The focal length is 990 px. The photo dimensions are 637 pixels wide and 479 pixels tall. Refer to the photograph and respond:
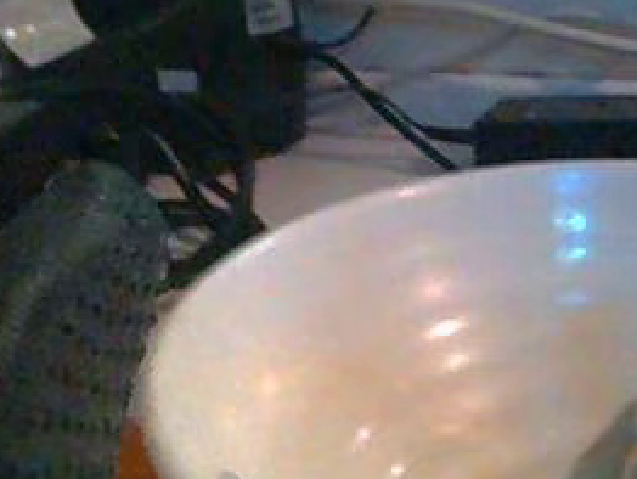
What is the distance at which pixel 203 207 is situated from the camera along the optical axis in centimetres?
44.1

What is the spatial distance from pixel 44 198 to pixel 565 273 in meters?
0.153

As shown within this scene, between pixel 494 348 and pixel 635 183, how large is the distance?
0.050 meters

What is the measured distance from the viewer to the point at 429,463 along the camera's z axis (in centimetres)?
21.9

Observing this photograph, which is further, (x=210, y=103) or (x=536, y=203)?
(x=210, y=103)

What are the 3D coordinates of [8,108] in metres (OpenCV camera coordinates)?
(-0.124, -0.053, 0.402)

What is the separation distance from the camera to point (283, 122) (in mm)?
571

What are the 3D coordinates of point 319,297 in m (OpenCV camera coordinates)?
(0.001, 0.013, 0.225)

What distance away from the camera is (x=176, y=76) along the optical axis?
0.533m

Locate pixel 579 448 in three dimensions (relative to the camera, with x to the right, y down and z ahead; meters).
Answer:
(0.057, 0.045, 0.215)

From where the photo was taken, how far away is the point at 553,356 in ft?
0.721

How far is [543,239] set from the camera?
225mm

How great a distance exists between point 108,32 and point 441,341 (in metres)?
0.377

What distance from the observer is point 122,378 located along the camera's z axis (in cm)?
8.9

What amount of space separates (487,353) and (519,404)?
1.3 cm

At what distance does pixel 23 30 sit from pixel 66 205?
18.53 inches

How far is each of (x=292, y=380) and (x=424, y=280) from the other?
1.43 inches

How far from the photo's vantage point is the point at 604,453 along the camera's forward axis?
0.214 m

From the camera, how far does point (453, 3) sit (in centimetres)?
52.5
